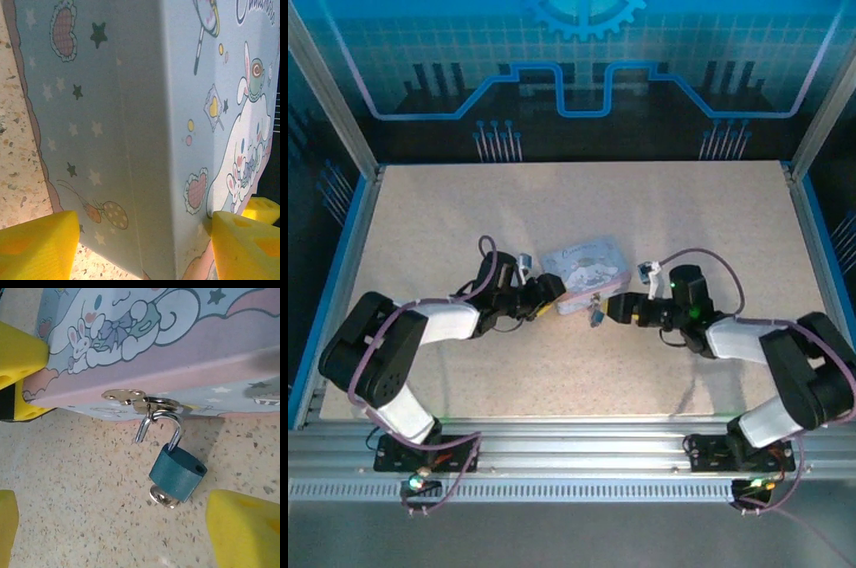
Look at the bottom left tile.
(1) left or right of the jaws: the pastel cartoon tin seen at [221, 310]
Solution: Right.
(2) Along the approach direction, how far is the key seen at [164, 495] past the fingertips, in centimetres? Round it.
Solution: 5 cm.
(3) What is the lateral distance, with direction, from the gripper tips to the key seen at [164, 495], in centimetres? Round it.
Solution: Right 3 cm.
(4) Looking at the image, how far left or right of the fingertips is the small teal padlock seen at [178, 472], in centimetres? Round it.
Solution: Right 3 cm.
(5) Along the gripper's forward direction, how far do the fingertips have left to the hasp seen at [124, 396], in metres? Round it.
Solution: 0.04 m.
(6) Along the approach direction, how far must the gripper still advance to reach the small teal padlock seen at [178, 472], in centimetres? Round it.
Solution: 4 cm.
